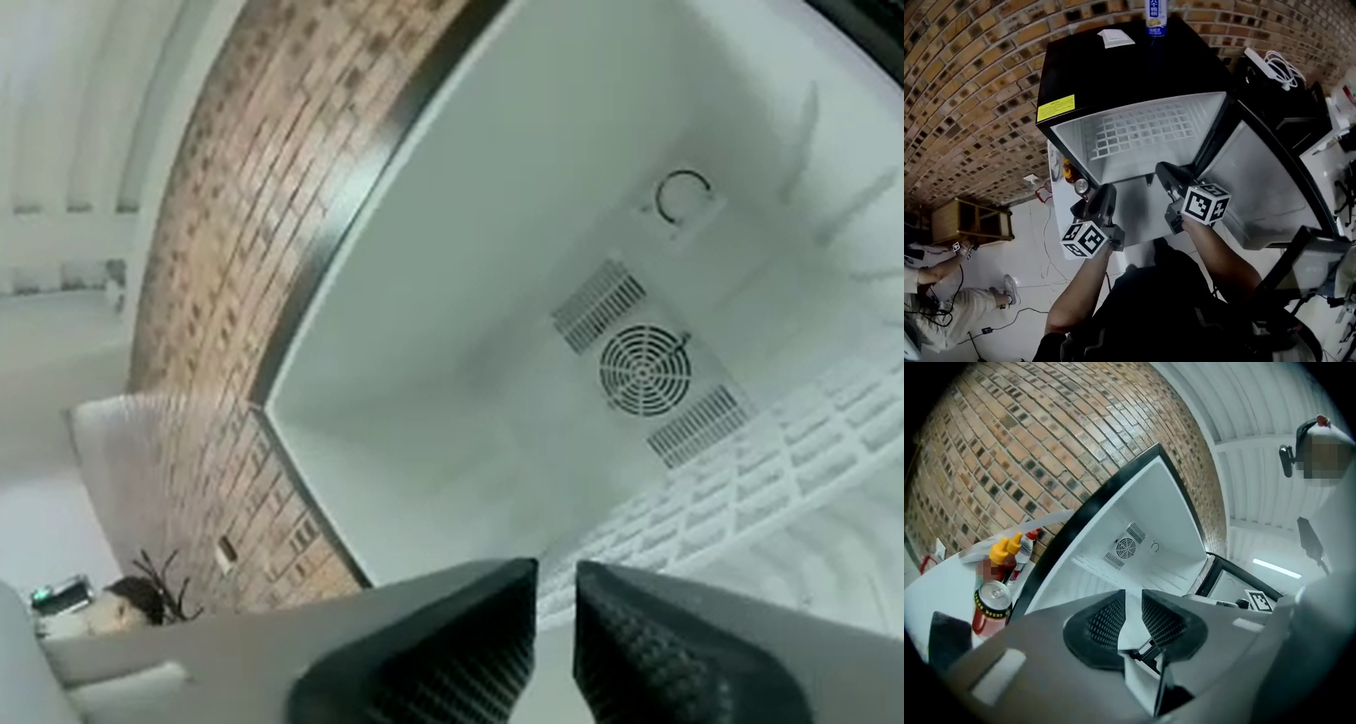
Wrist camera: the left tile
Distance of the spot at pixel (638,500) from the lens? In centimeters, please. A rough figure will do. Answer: It's roughly 34 cm from the lens.
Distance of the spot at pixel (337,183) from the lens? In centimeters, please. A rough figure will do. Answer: It's roughly 74 cm from the lens.
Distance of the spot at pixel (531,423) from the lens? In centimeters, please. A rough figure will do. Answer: It's roughly 41 cm from the lens.
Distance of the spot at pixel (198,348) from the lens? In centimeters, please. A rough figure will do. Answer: It's roughly 122 cm from the lens.
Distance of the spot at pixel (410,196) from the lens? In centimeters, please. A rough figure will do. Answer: It's roughly 21 cm from the lens.
